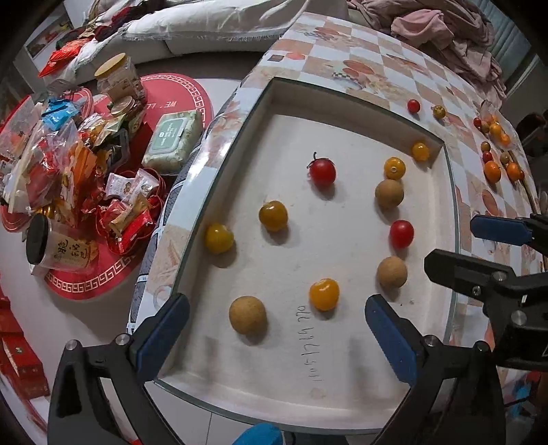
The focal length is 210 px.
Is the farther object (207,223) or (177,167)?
(177,167)

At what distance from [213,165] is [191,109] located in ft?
1.329

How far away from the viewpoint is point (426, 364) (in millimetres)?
51

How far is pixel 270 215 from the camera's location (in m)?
0.149

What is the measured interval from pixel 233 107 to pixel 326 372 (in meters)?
0.277

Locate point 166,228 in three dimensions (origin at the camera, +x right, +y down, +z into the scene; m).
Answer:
(-0.097, -0.005, 0.170)

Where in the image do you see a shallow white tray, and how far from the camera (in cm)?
(343, 377), 13.3 cm

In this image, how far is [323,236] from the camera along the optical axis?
0.164 metres

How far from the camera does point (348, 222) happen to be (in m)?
0.169

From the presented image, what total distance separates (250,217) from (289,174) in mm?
52

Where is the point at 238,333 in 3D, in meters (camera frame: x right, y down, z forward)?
(-0.028, 0.074, 0.142)

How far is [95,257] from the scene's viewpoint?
34.0 cm

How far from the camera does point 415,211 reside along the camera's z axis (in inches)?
6.96

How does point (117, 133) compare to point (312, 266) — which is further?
point (117, 133)

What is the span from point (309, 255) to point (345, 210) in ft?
0.166

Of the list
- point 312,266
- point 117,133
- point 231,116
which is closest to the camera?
point 312,266

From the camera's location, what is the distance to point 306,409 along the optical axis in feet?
0.399

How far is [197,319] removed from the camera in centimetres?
14.5
